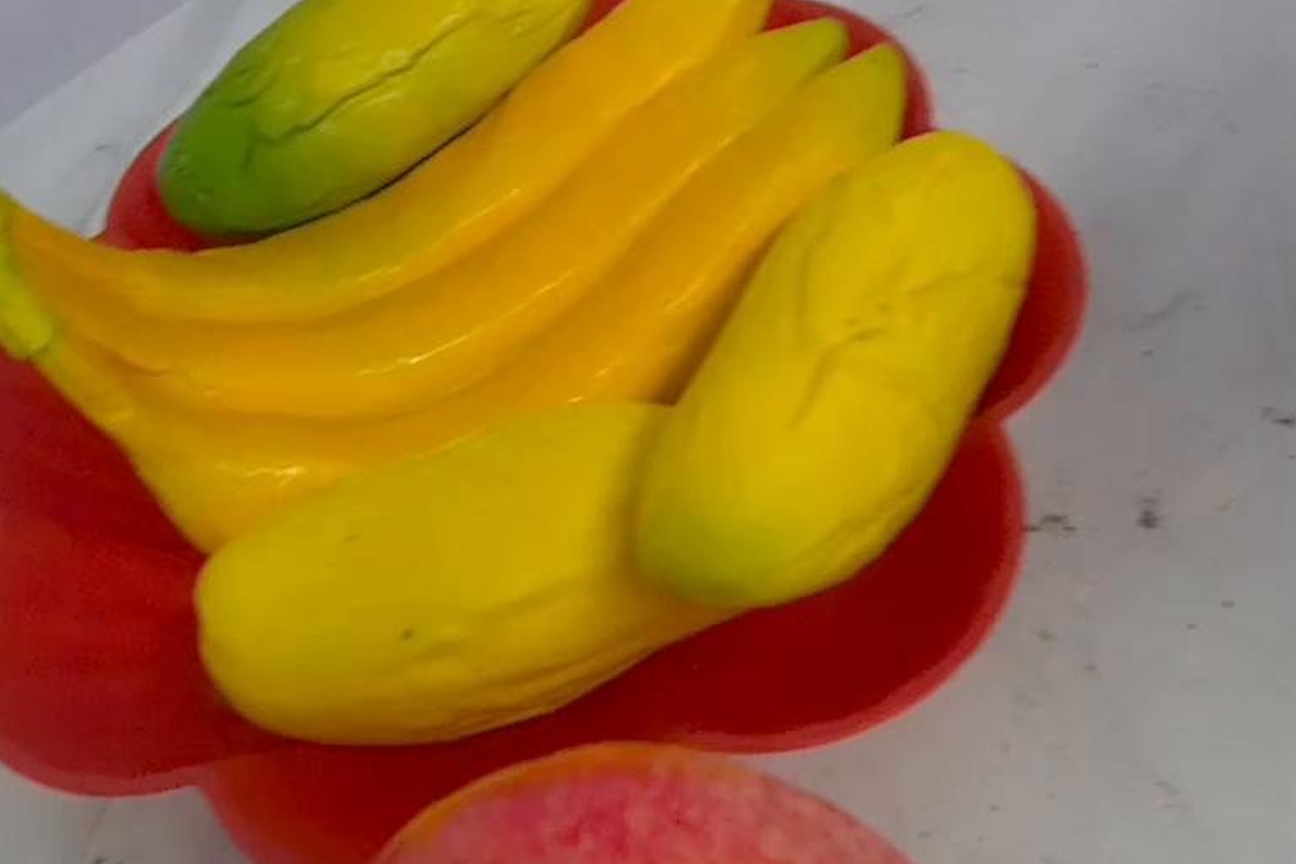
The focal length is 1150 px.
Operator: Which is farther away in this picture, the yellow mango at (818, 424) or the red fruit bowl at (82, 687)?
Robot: The red fruit bowl is the farther one.
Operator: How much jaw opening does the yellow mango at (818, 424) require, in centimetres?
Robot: It measures about 4.6 centimetres.
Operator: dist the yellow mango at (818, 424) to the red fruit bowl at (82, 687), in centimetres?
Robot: It's about 15.4 centimetres.
